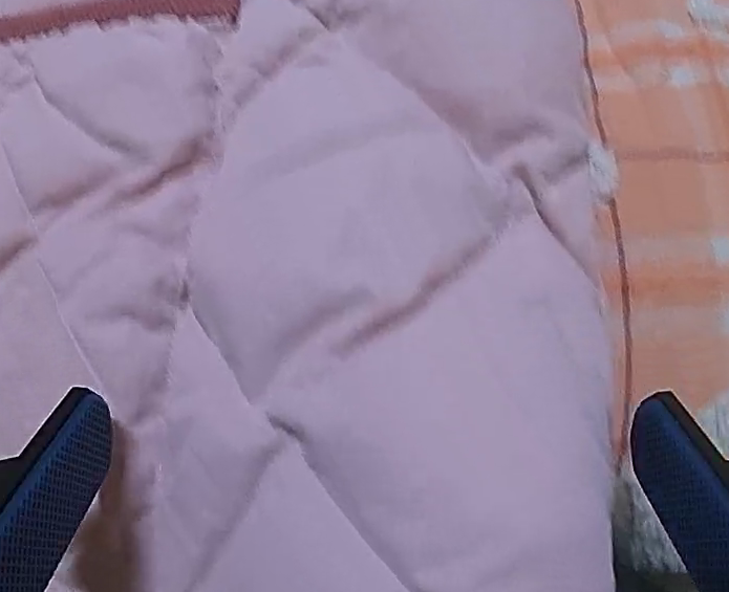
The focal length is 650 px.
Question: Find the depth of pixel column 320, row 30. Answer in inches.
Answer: Maybe 6.1 in.

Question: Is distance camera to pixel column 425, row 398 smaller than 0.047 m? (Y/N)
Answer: N

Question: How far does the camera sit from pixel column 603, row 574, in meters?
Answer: Roughly 0.091 m.

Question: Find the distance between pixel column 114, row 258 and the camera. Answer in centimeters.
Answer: The camera is 13.6 cm from pixel column 114, row 258.

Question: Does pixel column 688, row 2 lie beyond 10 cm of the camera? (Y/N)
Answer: Y

